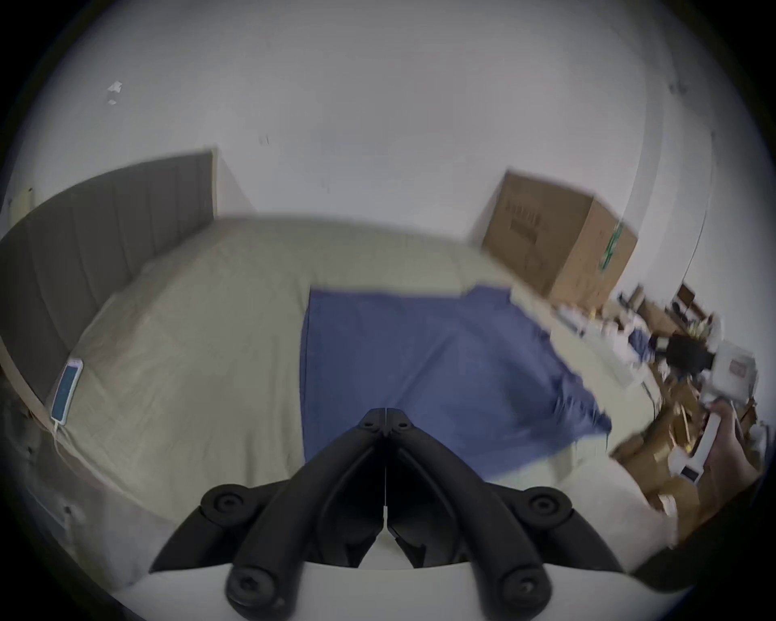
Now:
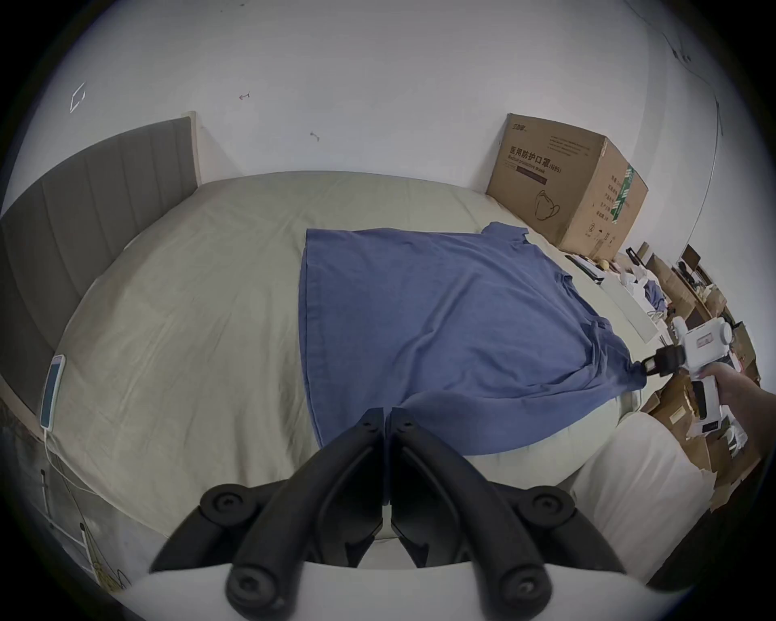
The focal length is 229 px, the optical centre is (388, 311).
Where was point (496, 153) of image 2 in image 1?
[493, 208]
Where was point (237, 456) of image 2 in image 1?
[245, 470]
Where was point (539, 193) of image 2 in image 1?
[530, 249]
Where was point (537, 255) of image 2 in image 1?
[518, 315]
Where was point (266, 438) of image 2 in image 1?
[269, 459]
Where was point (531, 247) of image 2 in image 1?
[512, 308]
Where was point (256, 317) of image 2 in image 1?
[265, 363]
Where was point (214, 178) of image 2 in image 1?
[228, 212]
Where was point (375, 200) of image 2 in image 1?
[374, 256]
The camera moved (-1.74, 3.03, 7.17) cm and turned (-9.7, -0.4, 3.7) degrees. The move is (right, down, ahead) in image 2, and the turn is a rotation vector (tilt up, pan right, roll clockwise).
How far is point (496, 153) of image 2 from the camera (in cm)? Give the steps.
In image 1: (493, 208)
Lens distortion: too large to triangulate
Depth by eye ≈ 95.8 cm
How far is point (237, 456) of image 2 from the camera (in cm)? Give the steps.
In image 1: (245, 470)
Lens distortion: too large to triangulate
Depth by eye ≈ 15.7 cm
